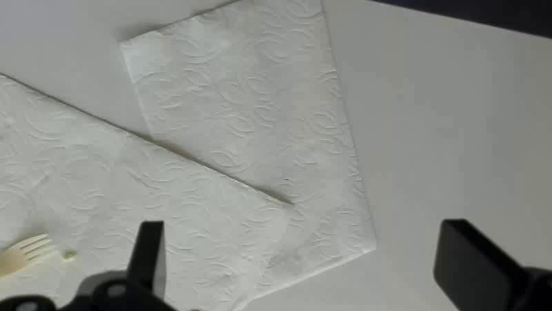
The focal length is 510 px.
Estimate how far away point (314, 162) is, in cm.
48.7
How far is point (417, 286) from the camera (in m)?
0.555
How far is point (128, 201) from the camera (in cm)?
46.2
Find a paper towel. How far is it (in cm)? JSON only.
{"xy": [233, 70], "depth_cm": 45.0}
